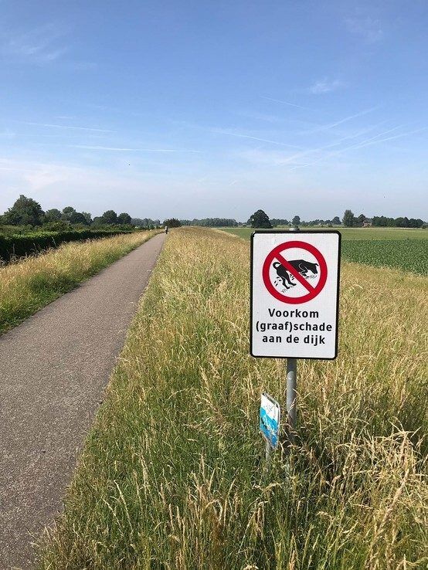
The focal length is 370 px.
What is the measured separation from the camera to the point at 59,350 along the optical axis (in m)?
5.74

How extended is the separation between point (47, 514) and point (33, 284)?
8.49m

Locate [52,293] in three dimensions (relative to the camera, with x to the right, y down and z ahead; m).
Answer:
(-4.44, 0.22, 10.09)

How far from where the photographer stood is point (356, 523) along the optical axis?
1562mm

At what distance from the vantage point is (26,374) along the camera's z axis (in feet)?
15.8

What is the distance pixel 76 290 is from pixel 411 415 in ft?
33.1

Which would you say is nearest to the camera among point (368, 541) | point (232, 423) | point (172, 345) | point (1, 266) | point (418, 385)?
point (368, 541)

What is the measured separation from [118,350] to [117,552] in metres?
4.08

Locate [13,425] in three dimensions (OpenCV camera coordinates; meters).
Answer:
(-1.95, 1.37, 3.56)

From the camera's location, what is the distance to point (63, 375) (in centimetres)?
474

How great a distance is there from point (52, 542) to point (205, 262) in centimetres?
822

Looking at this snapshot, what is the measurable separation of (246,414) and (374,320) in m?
3.10

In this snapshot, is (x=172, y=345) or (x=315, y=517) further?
(x=172, y=345)

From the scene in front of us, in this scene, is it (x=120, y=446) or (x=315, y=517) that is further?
(x=120, y=446)

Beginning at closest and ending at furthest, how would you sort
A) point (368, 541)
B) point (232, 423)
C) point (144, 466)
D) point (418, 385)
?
1. point (368, 541)
2. point (144, 466)
3. point (232, 423)
4. point (418, 385)

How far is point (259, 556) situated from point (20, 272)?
1019cm

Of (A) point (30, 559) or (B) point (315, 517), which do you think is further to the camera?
(A) point (30, 559)

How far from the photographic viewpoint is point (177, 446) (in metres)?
2.33

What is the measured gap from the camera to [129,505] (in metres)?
1.94

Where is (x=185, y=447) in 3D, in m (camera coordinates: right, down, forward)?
(-0.18, 1.02, 2.30)

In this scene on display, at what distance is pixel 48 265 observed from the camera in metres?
11.5

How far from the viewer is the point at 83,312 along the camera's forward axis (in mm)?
8273

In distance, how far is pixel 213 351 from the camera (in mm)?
3541
